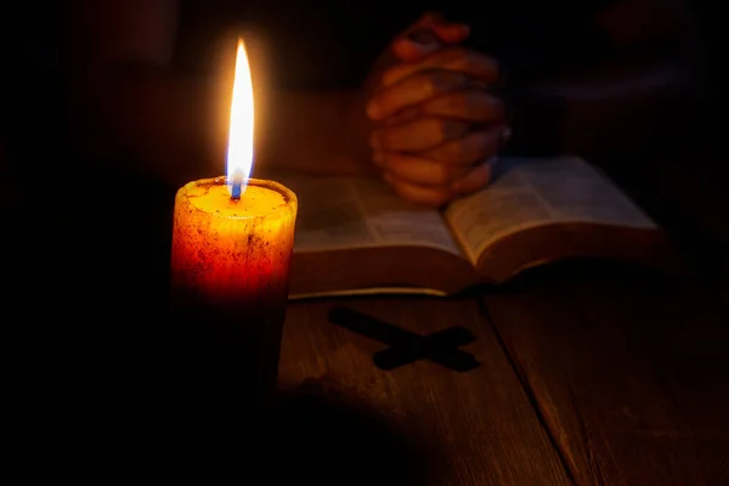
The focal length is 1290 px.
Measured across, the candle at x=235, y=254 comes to 58 mm.
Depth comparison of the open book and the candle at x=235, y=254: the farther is the open book.
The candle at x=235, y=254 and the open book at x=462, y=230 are 341 mm apart.
